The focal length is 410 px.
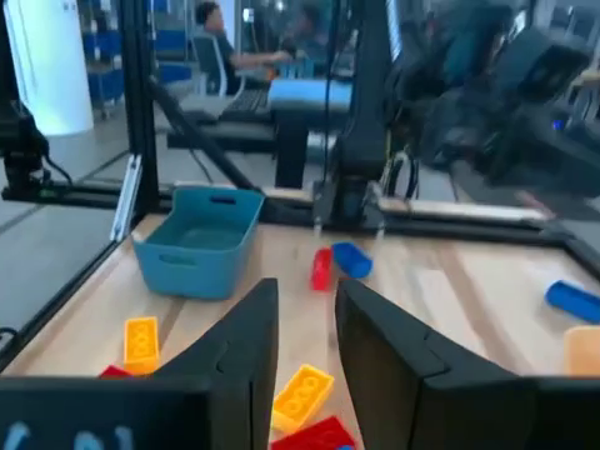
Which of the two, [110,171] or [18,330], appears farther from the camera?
[110,171]

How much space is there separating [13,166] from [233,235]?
0.435 meters

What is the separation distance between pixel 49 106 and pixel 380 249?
4249 millimetres

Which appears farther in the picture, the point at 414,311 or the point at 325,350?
the point at 414,311

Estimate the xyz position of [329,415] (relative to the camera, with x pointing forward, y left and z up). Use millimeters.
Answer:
(368, -26, -174)

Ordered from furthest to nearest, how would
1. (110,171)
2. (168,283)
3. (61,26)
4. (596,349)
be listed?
1. (61,26)
2. (110,171)
3. (168,283)
4. (596,349)

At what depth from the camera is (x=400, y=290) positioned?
0.568 meters

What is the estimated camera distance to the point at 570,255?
70.5 cm

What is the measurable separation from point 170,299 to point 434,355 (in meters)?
0.480

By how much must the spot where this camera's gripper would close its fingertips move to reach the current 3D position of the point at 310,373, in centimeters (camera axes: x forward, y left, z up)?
(27.6, -0.8, -12.2)

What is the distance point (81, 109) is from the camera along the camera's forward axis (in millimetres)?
3973

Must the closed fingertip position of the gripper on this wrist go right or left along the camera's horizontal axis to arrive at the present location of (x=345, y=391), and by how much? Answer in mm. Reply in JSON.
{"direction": "right", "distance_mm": 42}

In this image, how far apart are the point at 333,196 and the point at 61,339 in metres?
0.495

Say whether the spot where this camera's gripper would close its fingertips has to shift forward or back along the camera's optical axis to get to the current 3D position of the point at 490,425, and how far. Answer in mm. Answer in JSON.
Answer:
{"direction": "back", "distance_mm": 66}

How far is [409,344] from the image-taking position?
0.227 ft

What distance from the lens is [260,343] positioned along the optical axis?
70mm

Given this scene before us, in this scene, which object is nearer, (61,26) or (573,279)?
(573,279)

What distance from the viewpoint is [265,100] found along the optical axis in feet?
4.327

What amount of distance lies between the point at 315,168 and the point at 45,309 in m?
0.820

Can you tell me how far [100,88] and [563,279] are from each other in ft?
17.293

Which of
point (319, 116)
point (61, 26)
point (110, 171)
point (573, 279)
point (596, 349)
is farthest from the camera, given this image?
point (61, 26)

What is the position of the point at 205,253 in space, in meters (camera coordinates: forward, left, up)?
(0.461, 0.110, -0.033)

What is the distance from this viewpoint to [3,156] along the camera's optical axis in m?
0.681

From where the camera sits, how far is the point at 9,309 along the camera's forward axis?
166.9 centimetres

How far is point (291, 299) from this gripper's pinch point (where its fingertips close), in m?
0.424

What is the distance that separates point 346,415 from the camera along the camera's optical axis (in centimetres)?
37.0

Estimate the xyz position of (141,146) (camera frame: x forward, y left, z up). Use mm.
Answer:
(664, 268, 132)
